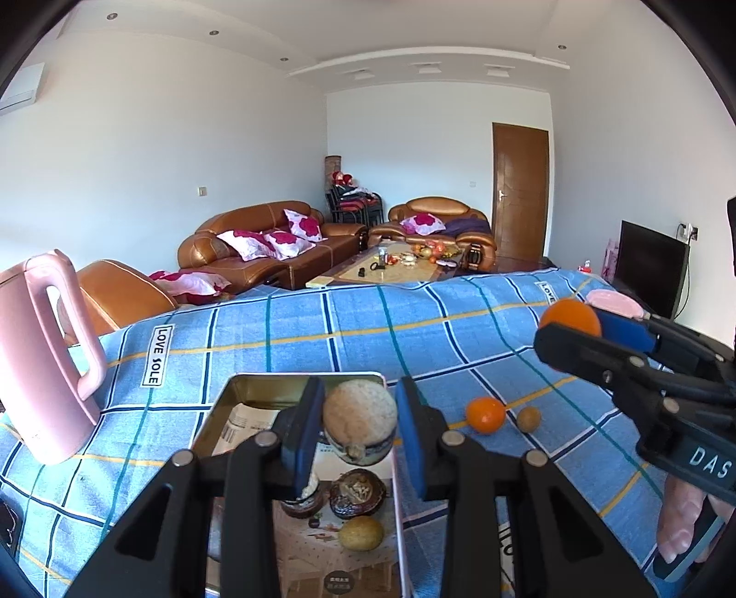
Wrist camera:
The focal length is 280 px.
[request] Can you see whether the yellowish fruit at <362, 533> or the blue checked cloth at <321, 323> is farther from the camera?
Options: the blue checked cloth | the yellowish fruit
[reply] the blue checked cloth
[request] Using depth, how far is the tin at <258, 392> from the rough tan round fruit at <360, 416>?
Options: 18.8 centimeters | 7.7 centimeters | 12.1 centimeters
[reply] 18.8 centimeters
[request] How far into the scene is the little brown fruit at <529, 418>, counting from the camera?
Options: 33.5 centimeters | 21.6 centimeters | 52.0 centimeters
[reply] 21.6 centimeters
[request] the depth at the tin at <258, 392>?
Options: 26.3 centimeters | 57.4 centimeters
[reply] 26.3 centimeters
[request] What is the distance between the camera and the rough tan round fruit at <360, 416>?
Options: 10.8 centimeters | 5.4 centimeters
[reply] 10.8 centimeters
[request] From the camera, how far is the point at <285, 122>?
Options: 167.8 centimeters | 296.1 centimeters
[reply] 296.1 centimeters
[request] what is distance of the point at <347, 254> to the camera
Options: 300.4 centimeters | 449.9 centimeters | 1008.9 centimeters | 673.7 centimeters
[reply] 300.4 centimeters
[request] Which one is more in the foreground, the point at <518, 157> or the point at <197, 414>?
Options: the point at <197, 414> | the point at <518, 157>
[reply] the point at <197, 414>
